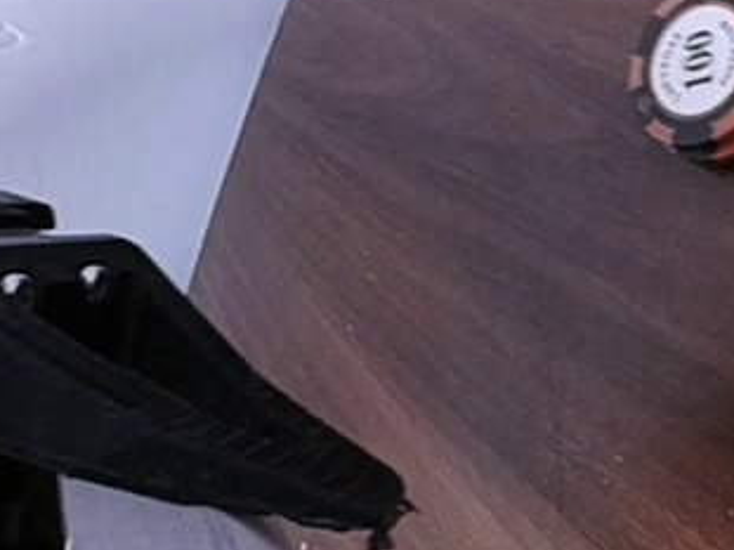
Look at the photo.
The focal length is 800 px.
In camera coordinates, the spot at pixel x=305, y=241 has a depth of three hundred twenty-four millimetres.
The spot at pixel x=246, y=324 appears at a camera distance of three hundred sixty-two millimetres.
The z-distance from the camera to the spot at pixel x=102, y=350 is one hundred thirty-four millimetres.
